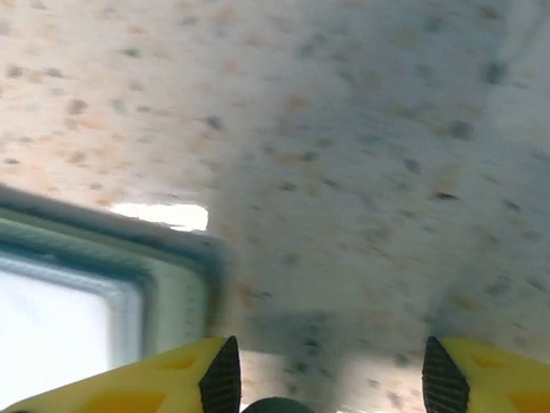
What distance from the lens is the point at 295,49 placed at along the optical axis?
76mm

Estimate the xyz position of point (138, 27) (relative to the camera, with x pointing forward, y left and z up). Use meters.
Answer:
(0.081, 0.022, 0.030)

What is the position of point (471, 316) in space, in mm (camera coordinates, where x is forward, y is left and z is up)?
(87, -36, -20)

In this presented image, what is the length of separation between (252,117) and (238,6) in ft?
0.06

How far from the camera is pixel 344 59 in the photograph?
2.93 inches

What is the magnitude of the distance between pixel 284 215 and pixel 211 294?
2.4cm

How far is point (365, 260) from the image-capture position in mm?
88

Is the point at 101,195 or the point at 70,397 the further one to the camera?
the point at 101,195

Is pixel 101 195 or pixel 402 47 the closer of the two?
pixel 402 47

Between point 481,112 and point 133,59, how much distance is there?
5.8cm

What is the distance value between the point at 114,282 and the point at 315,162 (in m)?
0.05

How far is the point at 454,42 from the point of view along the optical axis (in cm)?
6.9

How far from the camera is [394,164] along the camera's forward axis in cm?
7.9

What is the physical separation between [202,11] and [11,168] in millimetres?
51

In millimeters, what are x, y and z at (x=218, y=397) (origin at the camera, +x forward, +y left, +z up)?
(83, 9, -32)

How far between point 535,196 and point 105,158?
0.251 feet

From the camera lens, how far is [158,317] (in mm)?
105

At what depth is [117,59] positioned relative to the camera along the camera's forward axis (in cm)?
8.4

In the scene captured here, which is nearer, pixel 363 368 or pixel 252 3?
pixel 252 3

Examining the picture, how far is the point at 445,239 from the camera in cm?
8.2

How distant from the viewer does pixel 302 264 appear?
0.09 metres
